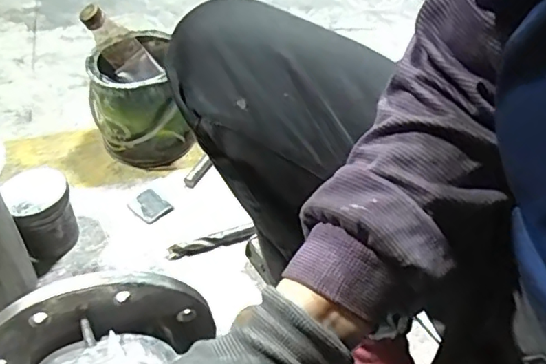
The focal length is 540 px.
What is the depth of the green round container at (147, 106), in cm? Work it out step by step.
Edge pixels: (132, 31), (163, 166)
True size ≈ 22.2 cm
Size in pixels = √((163 − 132)² + (166 − 31)²) = 139 px
Distance = focal length × true size / size in pixels = 540 × 22.2 / 139 = 86.2 cm
